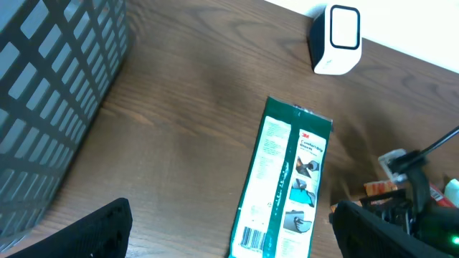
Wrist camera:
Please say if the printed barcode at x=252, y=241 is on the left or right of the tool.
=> For the printed barcode at x=252, y=241, it's right.
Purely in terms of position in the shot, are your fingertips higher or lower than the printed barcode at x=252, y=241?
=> In the shot, the fingertips appear higher than the printed barcode at x=252, y=241.
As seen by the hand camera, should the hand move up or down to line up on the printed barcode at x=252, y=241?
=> It has to go down to point at the printed barcode at x=252, y=241.
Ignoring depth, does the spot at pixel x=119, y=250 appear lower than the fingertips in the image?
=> Yes.
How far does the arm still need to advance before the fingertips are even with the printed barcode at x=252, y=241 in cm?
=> I'd say 18 cm.
